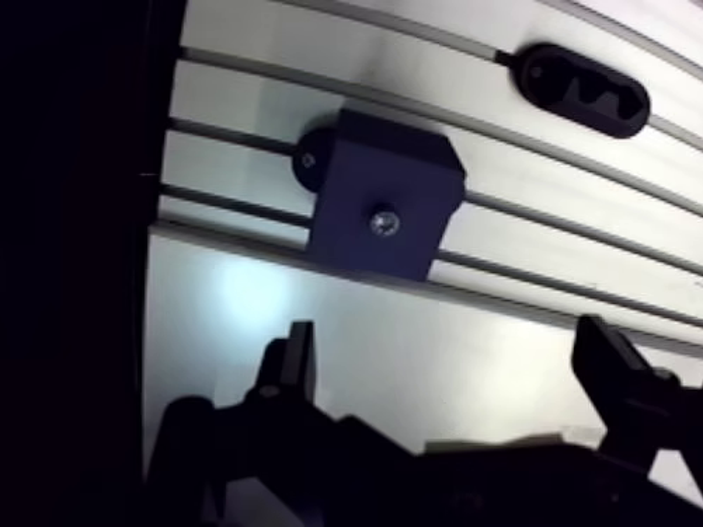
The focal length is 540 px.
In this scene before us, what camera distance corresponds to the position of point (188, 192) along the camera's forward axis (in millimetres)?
377

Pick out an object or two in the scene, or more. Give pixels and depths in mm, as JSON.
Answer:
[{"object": "table", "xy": [686, 267], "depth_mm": 406}, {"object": "dark blue block", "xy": [385, 196], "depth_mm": 298}, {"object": "black oval holder", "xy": [585, 87], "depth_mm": 305}]

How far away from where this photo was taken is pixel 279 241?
0.39 meters

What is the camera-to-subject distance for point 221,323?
16.40 inches

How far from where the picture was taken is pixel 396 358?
0.44m

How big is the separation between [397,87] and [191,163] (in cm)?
15.0

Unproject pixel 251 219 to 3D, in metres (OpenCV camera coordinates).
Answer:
(-0.072, -0.032, 0.384)

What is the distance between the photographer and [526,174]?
14.30 inches

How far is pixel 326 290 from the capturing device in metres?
0.40

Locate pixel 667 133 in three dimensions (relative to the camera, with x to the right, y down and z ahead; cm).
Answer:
(23.7, -9.8, 34.6)

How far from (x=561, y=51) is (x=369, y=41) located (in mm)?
125

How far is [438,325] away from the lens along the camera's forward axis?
41.9 centimetres

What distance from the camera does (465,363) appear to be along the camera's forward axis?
43.9 cm

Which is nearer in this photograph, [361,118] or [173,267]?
[361,118]

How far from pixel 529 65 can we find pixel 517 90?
22 millimetres

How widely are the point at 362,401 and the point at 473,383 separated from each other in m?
0.10

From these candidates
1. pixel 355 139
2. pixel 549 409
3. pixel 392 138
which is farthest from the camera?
pixel 549 409

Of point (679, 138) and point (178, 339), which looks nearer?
point (679, 138)
